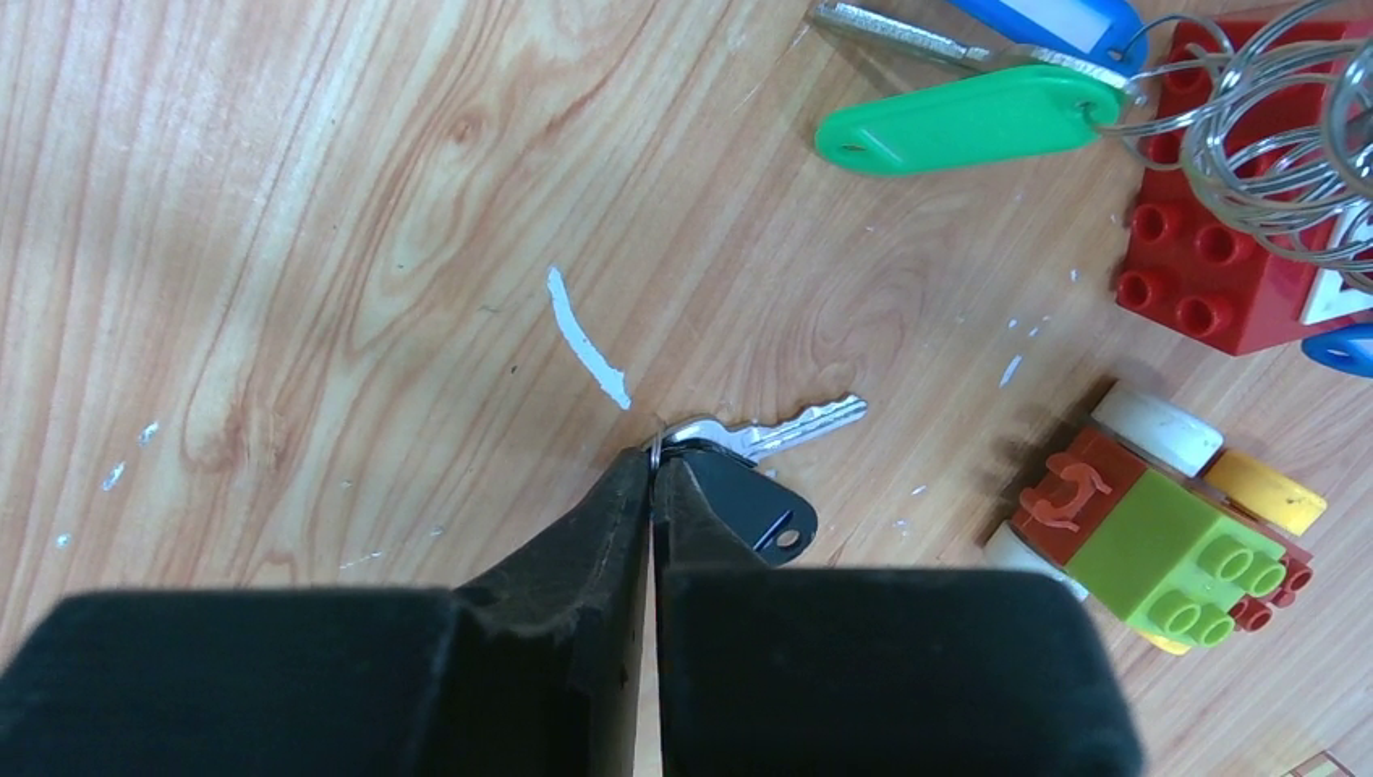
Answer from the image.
Q: Viewing this photo upside down, on which side of the green key seen at x=1017, y=112 does the small silver key seen at x=755, y=441 appear: right or left?
A. left
B. right
A: B
Q: If the robot visits the small silver key seen at x=755, y=441 first and then the green key seen at x=1017, y=112, which way does it travel between them, right or left?
A. right
B. left
A: A
Q: A robot ignoring depth compares the image sizes of the small silver key seen at x=755, y=441 and the green key seen at x=1017, y=112. Would it underestimate or overestimate the true size of the small silver key seen at x=755, y=441 relative to the green key seen at x=1017, y=112?
A. overestimate
B. underestimate
A: B
